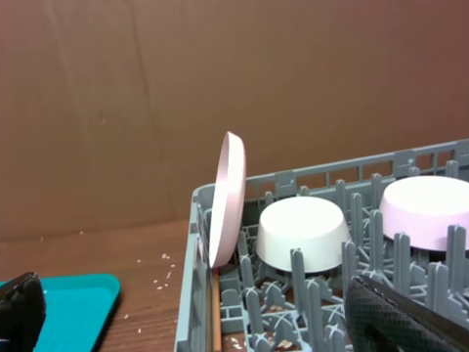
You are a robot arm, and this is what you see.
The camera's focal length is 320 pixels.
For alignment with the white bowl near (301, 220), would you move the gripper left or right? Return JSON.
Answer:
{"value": "right"}
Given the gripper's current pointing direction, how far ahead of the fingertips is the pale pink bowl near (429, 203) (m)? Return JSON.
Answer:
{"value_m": 0.237}
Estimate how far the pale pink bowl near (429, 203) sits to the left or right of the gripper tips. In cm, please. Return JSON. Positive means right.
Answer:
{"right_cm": 26.3}
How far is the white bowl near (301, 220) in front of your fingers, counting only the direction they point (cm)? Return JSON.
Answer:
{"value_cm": 24.6}
